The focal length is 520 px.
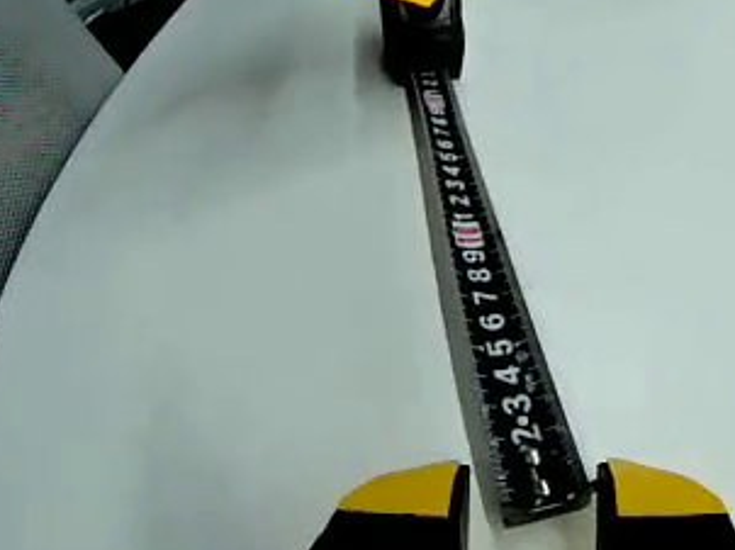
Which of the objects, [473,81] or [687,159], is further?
[473,81]

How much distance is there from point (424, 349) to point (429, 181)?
77 mm

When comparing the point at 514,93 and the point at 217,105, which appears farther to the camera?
the point at 217,105

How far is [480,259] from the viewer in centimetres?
17.6

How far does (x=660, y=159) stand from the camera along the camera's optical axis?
20.3 cm

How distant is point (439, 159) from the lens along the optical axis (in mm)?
215

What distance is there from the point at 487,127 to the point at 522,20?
134mm

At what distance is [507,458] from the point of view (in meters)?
0.126

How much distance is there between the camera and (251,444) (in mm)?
160

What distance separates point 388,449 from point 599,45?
0.892ft

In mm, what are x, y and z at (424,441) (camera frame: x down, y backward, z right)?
(50, -149, 15)

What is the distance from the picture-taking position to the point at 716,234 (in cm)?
17.0

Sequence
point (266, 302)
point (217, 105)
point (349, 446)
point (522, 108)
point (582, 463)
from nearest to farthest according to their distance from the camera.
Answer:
point (582, 463) < point (349, 446) < point (266, 302) < point (522, 108) < point (217, 105)

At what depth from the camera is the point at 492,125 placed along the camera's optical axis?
239mm

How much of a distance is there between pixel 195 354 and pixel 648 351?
160mm

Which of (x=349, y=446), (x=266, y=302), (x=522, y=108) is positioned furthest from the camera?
(x=522, y=108)

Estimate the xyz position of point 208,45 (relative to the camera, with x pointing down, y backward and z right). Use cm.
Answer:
(-17.8, -38.5, -14.3)

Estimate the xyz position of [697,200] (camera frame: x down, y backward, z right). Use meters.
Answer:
(-0.030, -0.183, 0.137)

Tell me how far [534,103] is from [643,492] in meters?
0.212

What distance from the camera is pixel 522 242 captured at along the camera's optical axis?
18.9 centimetres

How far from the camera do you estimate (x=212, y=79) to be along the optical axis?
0.335 metres

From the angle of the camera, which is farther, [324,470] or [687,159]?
[687,159]

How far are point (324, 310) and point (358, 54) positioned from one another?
0.198 m
